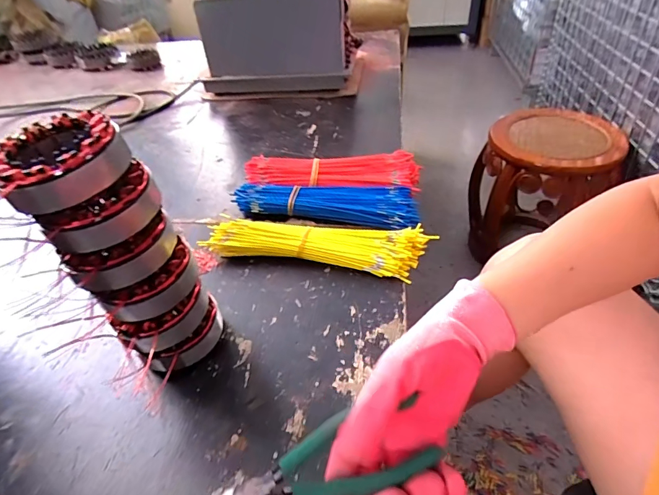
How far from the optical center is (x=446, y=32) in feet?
8.131

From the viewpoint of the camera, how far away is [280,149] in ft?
2.384

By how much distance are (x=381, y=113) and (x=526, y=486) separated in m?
0.797

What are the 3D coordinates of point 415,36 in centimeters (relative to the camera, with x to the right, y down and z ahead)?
(51.9, -127.6, 248.7)

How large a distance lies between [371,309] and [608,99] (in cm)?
103.4

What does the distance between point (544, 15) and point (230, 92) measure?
1.424 meters

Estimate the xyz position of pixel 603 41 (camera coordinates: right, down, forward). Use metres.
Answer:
(0.721, -0.542, 1.082)

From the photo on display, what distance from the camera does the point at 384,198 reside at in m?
0.553

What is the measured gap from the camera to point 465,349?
278 mm

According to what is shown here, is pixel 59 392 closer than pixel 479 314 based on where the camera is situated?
No

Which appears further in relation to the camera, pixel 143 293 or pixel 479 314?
pixel 143 293

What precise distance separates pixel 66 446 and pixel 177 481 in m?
0.113

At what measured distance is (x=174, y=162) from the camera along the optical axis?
72.3cm

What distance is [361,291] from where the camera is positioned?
1.511ft

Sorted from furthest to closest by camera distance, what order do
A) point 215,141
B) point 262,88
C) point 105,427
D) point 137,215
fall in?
1. point 262,88
2. point 215,141
3. point 105,427
4. point 137,215

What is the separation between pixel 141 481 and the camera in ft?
1.098

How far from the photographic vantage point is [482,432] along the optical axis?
88.3 cm

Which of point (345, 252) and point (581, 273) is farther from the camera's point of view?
point (345, 252)

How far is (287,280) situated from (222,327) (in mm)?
95

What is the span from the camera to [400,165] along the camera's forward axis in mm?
598

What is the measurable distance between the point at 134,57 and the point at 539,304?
1.186 m

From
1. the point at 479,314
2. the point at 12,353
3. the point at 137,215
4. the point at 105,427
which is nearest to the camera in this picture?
the point at 479,314

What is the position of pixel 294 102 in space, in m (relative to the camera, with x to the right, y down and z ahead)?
(-0.074, -0.308, 0.871)
